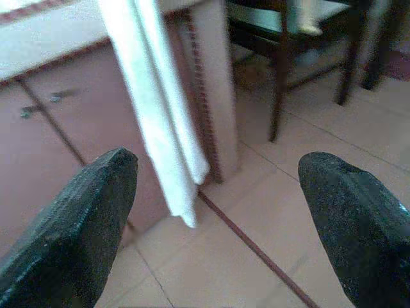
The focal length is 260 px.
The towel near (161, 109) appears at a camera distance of 557 mm.
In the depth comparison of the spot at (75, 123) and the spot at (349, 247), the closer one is the spot at (349, 247).
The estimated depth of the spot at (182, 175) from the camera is 705 mm.
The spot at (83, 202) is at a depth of 64 mm.
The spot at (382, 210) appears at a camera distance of 61 mm.
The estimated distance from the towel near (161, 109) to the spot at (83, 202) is 507 mm.
